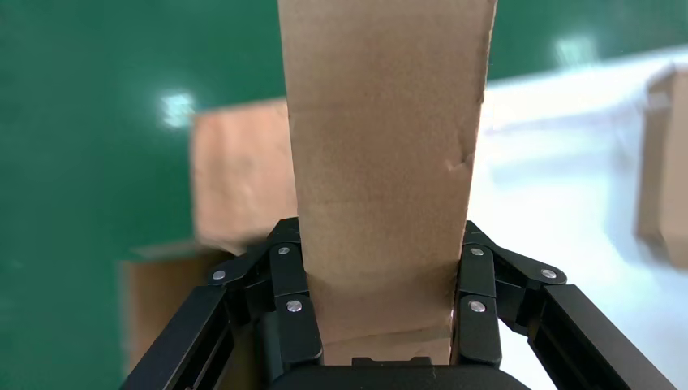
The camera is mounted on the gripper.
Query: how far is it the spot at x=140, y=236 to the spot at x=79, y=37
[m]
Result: ~0.421 metres
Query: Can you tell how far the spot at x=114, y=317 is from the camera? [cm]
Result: ~60.7 centimetres
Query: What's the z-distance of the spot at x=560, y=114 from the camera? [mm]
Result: ~541 millimetres
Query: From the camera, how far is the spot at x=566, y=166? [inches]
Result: ~21.0 inches
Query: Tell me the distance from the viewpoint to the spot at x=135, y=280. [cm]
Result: ~41.8 centimetres
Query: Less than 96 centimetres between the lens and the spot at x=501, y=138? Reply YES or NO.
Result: YES
